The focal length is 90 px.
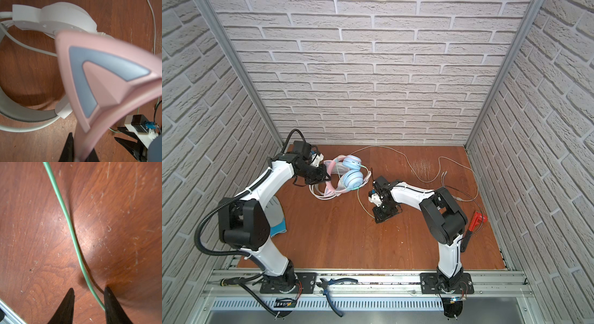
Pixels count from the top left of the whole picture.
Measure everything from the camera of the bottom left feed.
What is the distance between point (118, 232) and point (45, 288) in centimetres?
12.3

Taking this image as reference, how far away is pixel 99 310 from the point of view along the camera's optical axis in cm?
10.9

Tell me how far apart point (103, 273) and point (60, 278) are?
0.181 feet

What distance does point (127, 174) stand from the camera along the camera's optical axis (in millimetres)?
54

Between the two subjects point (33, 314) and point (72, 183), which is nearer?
point (72, 183)

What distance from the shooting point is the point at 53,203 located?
8.3 cm

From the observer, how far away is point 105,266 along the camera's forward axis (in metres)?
0.09

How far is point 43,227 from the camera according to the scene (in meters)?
0.10

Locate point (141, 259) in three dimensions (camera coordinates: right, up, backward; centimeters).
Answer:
(4.9, -1.3, -6.9)

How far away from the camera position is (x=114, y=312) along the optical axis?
0.216 feet

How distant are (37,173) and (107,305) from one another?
12.6 centimetres

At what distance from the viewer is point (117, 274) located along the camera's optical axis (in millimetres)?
83

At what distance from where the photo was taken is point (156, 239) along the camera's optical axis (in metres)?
0.06

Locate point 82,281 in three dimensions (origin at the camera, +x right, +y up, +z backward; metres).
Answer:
(0.002, -0.040, -0.103)

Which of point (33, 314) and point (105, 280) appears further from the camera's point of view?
point (33, 314)

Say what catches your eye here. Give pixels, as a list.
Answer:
- green cable (71, 229)

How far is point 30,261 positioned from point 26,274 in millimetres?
28

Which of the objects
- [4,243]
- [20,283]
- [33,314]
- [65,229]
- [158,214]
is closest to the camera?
[158,214]
